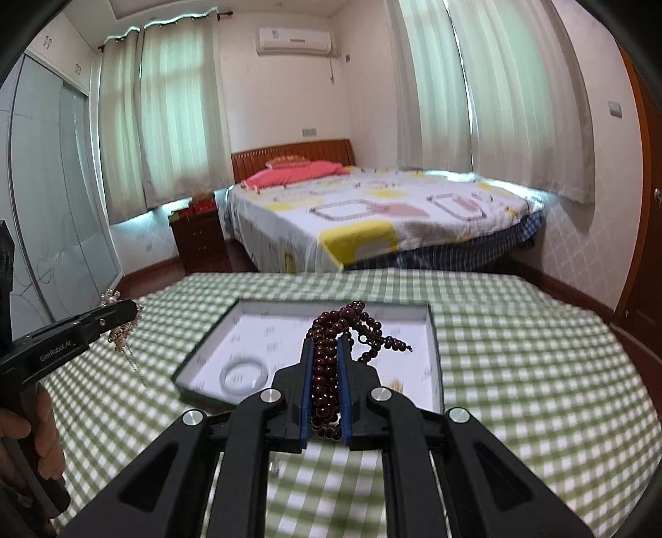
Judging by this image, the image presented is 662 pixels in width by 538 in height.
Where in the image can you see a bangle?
(242, 375)

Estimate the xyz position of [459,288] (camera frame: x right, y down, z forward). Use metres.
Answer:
(0.292, 0.009, 0.490)

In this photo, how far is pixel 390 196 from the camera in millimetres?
1018

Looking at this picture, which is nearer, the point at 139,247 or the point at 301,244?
the point at 301,244

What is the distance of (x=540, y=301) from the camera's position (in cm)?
39.7

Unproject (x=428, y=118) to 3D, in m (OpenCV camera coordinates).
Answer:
(0.802, -1.278, 1.525)

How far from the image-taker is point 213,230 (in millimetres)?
2092

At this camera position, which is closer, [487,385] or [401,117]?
[487,385]

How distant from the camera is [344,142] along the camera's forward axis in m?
2.675

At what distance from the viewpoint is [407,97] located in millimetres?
1619

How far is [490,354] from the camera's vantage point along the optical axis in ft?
0.972

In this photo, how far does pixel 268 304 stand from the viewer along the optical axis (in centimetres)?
44.4

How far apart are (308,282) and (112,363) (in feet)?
1.537

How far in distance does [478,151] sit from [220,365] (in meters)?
1.863

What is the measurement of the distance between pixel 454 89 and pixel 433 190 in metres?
0.963

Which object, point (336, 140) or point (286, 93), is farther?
point (336, 140)

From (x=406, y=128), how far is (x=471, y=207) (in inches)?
51.65

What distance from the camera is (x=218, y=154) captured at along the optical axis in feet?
6.791
